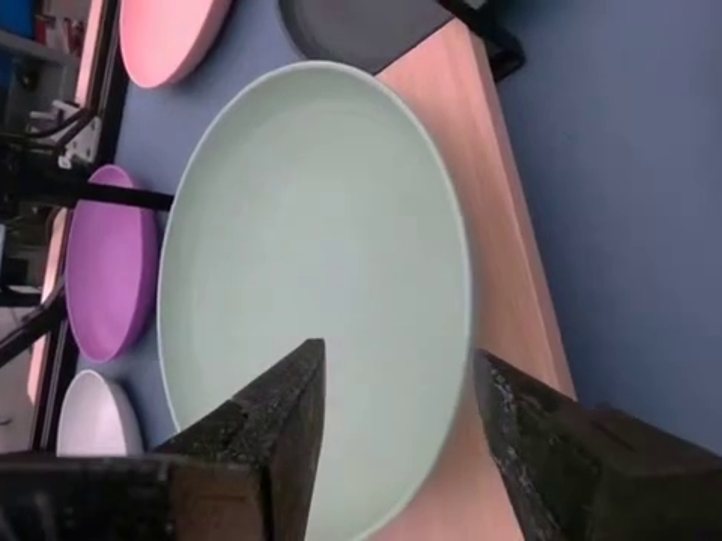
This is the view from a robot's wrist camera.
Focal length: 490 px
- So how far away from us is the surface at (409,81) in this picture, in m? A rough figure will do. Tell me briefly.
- The surface at (409,81) is at a depth of 0.20 m.
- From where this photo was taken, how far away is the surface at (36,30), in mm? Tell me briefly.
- From the viewpoint of this photo, the surface at (36,30) is 2952 mm away.
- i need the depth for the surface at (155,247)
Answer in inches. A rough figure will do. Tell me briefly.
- The camera is separated from the surface at (155,247) by 17 in.
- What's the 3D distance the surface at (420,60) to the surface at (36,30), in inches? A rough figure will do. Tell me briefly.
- The distance from the surface at (420,60) to the surface at (36,30) is 146 in.
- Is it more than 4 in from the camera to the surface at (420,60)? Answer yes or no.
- Yes
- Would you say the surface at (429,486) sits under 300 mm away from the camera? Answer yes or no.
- Yes
